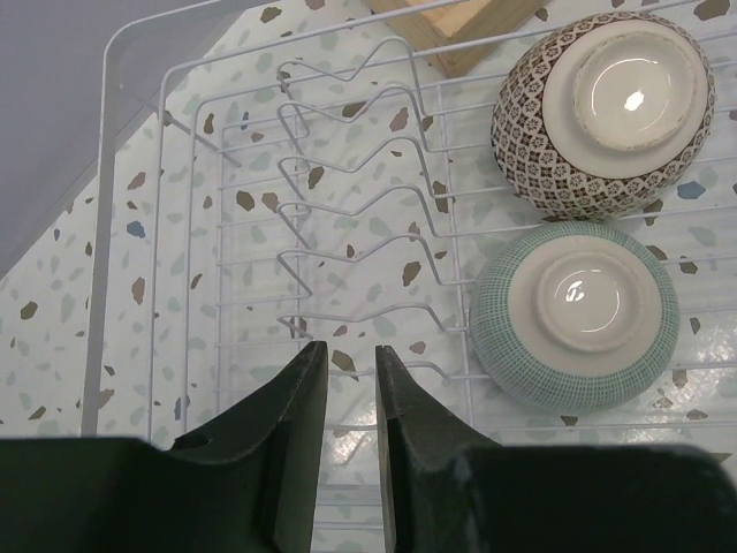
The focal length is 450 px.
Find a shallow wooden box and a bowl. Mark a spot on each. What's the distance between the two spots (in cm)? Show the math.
Shallow wooden box: at (472, 20), depth ≈ 28.5 cm
Bowl: at (605, 106), depth ≈ 21.0 cm
Difference in the image plane ≈ 9.7 cm
Depth difference = 28.5 - 21.0 = 7.5 cm
Straight-line distance = √(difference in the image plane² + depth difference²) = √(9.7² + 7.5²) = 12.3 cm
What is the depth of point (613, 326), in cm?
20.5
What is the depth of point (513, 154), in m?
0.255
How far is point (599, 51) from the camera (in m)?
0.206
